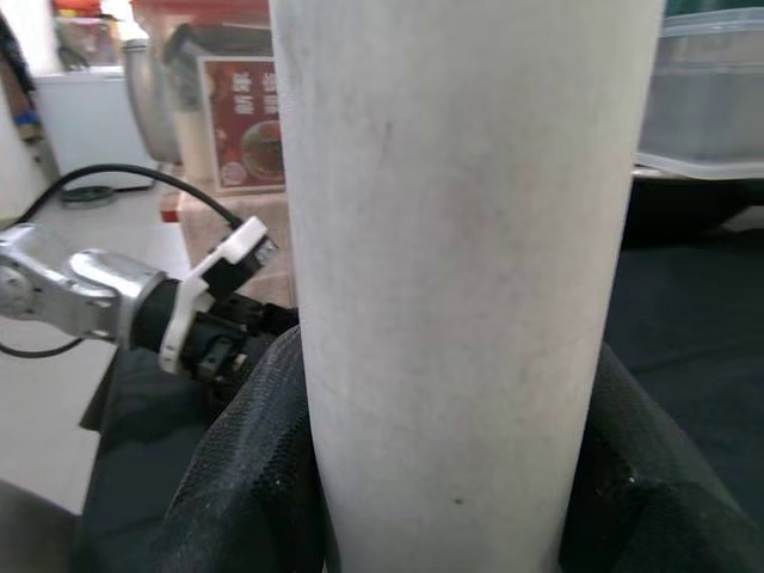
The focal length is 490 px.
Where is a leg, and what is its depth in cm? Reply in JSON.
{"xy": [467, 273], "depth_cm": 5.0}
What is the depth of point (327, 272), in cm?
5.4
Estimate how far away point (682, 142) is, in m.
0.47
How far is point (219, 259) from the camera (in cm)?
27.4
